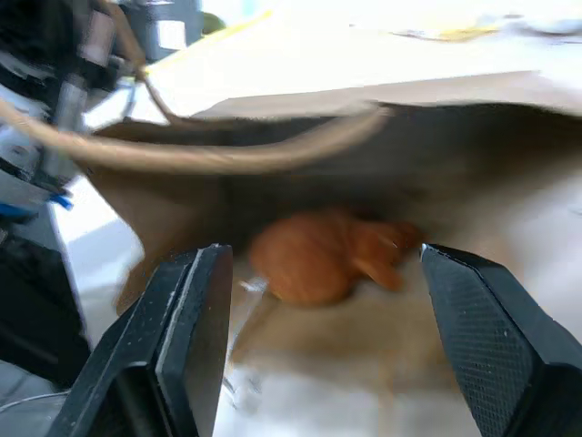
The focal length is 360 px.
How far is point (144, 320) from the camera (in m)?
0.062
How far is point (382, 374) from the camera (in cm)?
16.0
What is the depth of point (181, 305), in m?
0.065
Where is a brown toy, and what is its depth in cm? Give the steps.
Location: (312, 255)
Edges: (331, 211), (340, 299)
Apparent size = √((340 - 331)² + (299 - 211)²) = 88 px
Real size ≈ 4.9 cm
Distance = focal length × real size / apparent size = 360 × 4.9 / 88 = 20.0 cm
